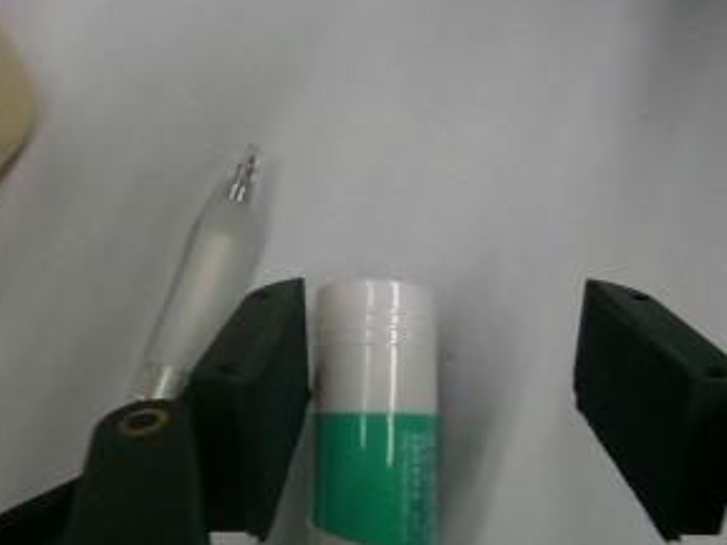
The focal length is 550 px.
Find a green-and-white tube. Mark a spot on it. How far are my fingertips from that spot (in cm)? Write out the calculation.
Where the fingertips would meet: pixel (443, 321), depth ≈ 11.4 cm
Green-and-white tube: pixel (372, 523), depth ≈ 9.5 cm
Ahead = object depth − fingertip depth = 9.5 − 11.4 = -1.9 cm
Right of the fingertips ≈ -1.4 cm
Down from the fingertips ≈ 3.4 cm
Distance = √(ahead² + right² + down²) = √((-1.9)² + (-1.4)² + 3.4²) = 4.1 cm
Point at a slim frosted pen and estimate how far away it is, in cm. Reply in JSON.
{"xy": [220, 263], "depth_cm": 12.2}
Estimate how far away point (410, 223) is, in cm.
14.0
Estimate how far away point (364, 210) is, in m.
0.139
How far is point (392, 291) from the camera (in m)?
0.107
